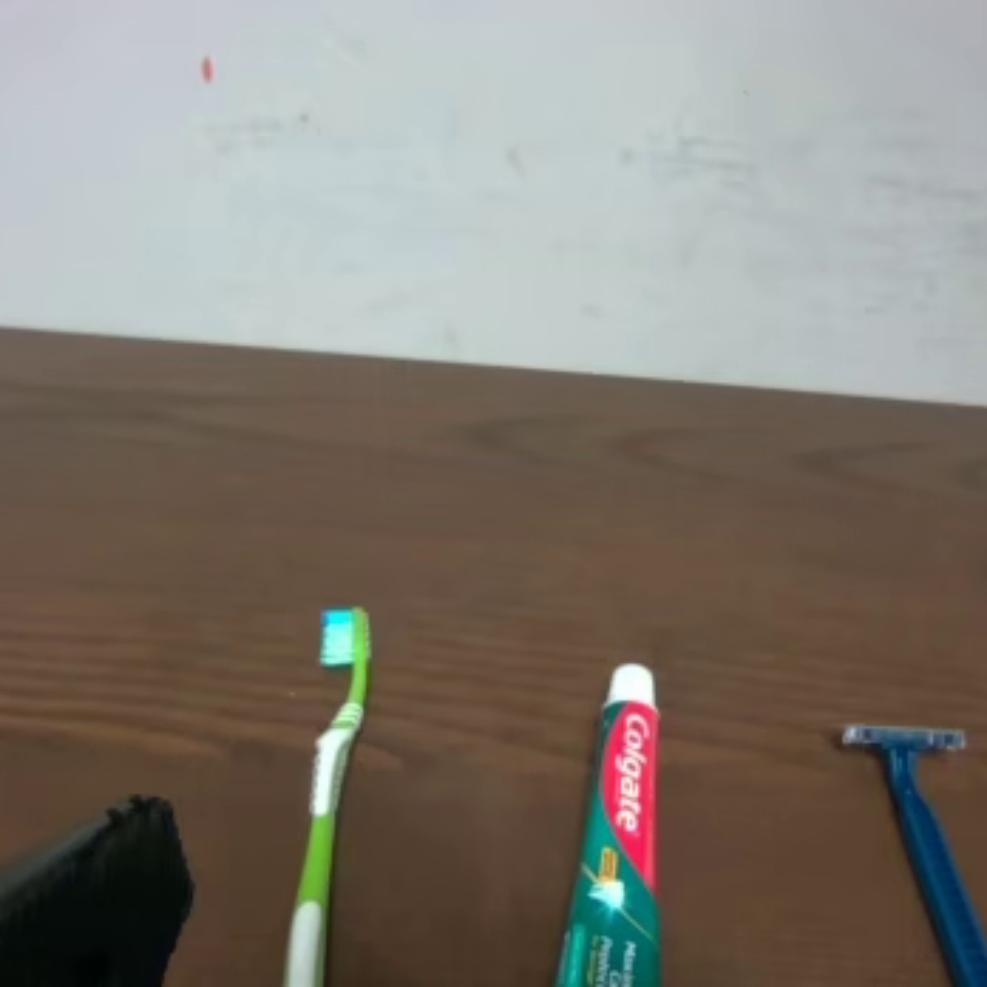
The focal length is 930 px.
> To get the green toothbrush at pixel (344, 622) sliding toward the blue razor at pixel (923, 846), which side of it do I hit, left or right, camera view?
left
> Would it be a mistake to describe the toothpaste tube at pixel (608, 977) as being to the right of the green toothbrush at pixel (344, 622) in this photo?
no
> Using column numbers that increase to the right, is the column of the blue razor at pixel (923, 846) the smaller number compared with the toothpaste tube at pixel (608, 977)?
no
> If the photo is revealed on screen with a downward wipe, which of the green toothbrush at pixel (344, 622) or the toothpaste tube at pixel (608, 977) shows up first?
the green toothbrush
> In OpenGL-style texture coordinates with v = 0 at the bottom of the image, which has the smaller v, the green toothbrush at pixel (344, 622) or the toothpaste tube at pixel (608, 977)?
the toothpaste tube
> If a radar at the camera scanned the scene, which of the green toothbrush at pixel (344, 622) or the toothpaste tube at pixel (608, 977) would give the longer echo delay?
the green toothbrush
